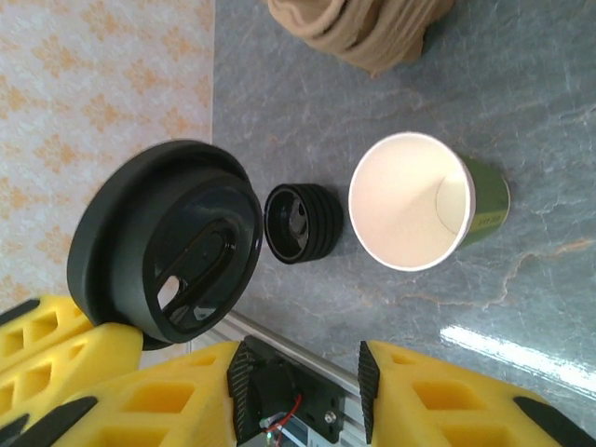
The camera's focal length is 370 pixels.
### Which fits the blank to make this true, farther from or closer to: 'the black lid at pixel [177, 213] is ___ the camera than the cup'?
closer to

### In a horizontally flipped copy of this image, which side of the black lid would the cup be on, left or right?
left

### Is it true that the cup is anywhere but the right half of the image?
no

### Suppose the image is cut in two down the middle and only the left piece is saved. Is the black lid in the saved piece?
yes

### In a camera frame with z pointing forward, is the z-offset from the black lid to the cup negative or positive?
positive

